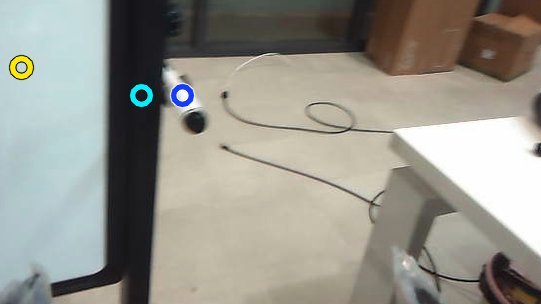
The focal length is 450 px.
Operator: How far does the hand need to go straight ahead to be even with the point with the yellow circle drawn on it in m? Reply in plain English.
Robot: The point with the yellow circle drawn on it is 0.182 m ahead.
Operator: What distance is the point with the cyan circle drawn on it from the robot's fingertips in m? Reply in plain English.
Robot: Looks like 0.224 m.
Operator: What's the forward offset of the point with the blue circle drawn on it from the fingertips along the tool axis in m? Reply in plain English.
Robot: About 0.193 m, forward only.
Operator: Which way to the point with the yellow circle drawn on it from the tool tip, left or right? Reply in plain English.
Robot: Left!
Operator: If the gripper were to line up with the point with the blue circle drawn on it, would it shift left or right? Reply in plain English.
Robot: Left, that's it.
